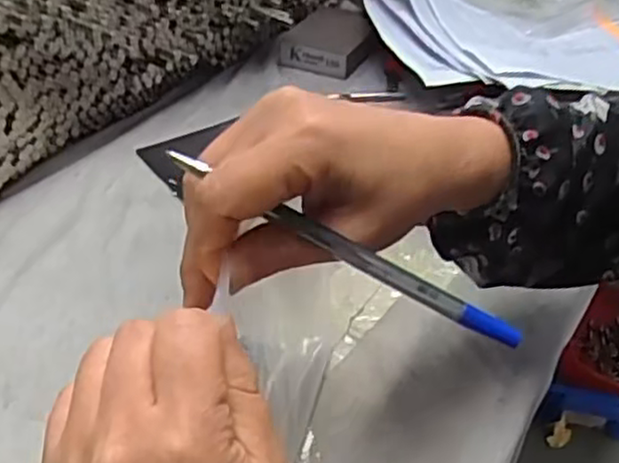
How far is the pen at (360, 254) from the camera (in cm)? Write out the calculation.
Edge pixels: (167, 155), (519, 343)
True span across the view ≈ 14.6 cm
Apparent span = √((519 - 167)² + (343 - 155)²) = 399 px
Focal length ≈ 700 px
Distance = focal length × true span / apparent span = 700 × 14.6 / 399 = 25.6 cm
